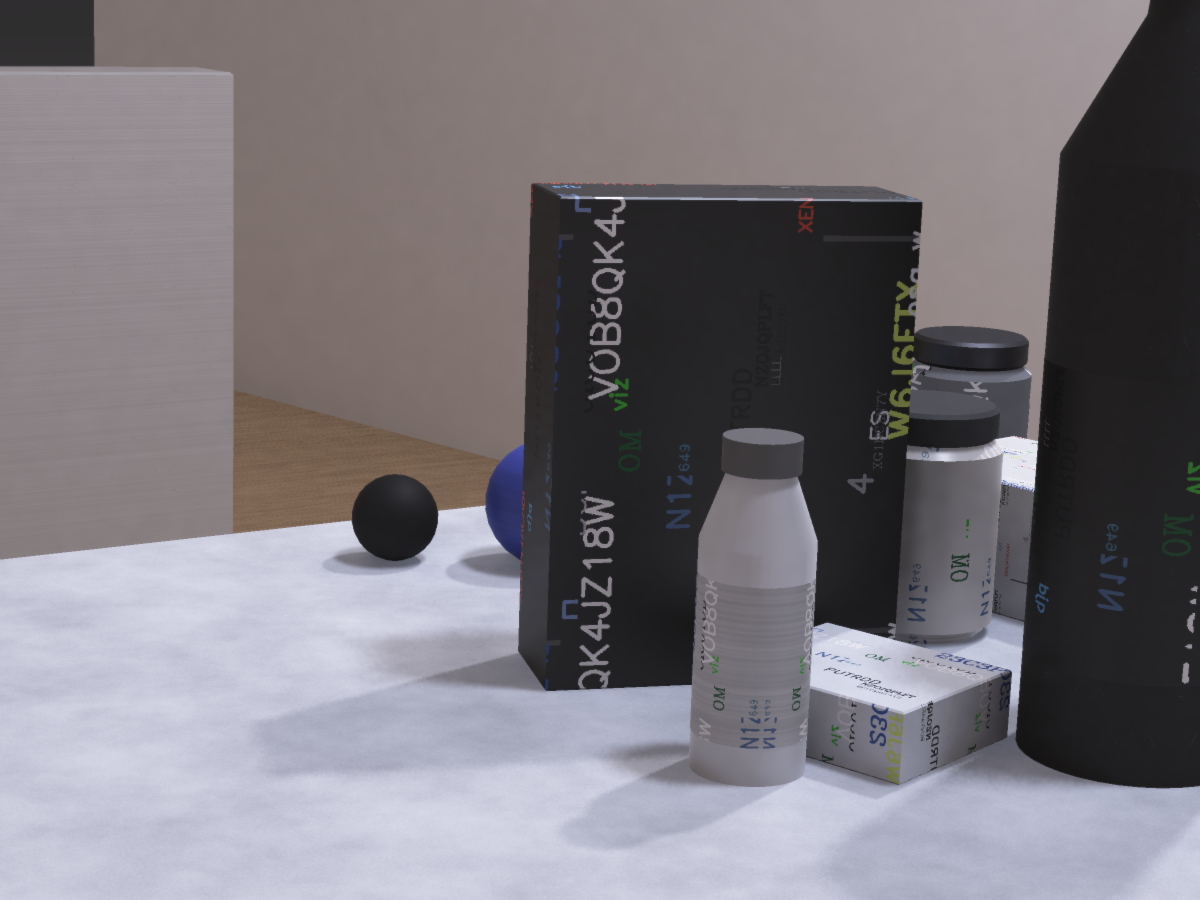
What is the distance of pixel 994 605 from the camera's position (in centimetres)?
109.6

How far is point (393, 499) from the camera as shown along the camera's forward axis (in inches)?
44.60

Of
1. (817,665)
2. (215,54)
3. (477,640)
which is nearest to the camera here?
(817,665)

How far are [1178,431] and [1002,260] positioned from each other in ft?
10.388

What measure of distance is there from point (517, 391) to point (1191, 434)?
4068 mm

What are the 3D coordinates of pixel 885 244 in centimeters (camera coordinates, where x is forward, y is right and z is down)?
(95.2, 11.8, -8.5)

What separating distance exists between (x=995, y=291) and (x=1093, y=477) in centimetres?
316.9

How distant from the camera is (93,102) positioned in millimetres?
3152

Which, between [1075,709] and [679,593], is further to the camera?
[679,593]

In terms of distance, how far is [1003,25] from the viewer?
3.894m

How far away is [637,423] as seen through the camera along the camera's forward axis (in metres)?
0.943

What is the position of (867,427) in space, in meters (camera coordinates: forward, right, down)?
(0.967, 0.112, -0.009)

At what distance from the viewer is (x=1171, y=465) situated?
2.768ft

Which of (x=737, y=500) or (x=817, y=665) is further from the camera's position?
(x=817, y=665)

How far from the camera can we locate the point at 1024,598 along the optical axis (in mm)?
1082

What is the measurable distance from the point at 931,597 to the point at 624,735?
19.3 centimetres

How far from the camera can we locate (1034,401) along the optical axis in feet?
12.936
